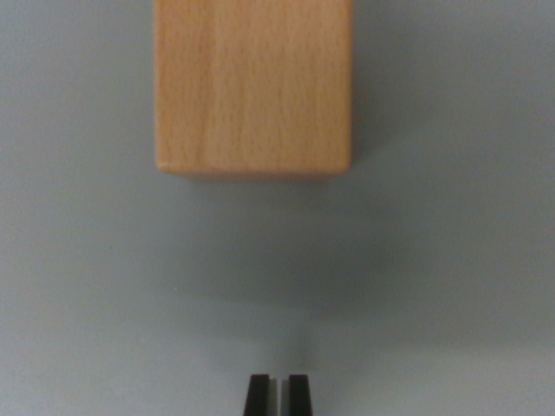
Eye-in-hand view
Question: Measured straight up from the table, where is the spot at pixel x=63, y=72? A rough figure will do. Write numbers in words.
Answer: zero inches

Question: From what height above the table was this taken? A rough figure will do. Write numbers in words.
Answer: six inches

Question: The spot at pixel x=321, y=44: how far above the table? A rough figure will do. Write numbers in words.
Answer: two inches

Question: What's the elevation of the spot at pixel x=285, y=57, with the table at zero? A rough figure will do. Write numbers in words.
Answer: two inches

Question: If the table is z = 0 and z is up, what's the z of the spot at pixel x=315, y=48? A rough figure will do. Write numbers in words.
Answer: two inches

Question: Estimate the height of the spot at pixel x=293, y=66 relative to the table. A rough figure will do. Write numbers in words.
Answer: two inches

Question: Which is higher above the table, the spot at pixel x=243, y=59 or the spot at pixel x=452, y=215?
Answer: the spot at pixel x=243, y=59

